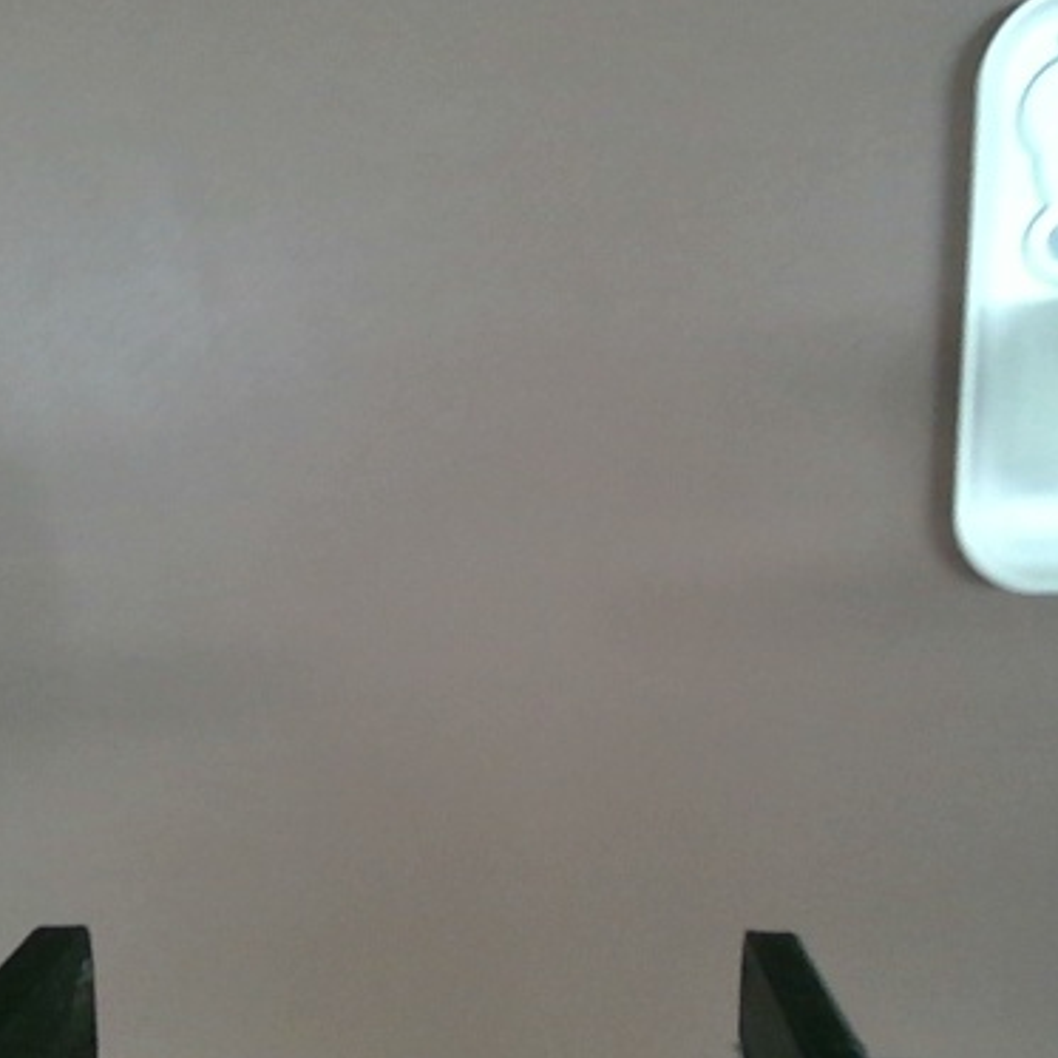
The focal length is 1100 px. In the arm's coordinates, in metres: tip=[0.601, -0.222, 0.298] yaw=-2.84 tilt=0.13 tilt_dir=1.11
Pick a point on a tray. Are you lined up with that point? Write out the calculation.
Tray: at (1042, 492)
Going straight down, the gripper lands at: (526, 590)
Offset right in the image ≈ 0.204 m
Offset up in the image ≈ 0.041 m
Image right, in the arm's axes = (cos(yaw), sin(yaw)) = (cos(-2.84), sin(-2.84)) = (-0.955, -0.297)
Image up, in the arm's axes = (-sin(yaw), cos(yaw)) = (0.297, -0.955)
Move = offset right * image right + offset up * image up = 0.204 * (-0.955, -0.297) + 0.041 * (0.297, -0.955) = (-0.183, -0.100) m
New position = tip + move = (0.601, -0.222) + (-0.183, -0.100) = (0.418, -0.322) m
Distance to move = sqrt((-0.183)^2 + (-0.100)^2) = 0.209 m
Lined up (within 0.02 m)? 0.209 >= 0.02, so no
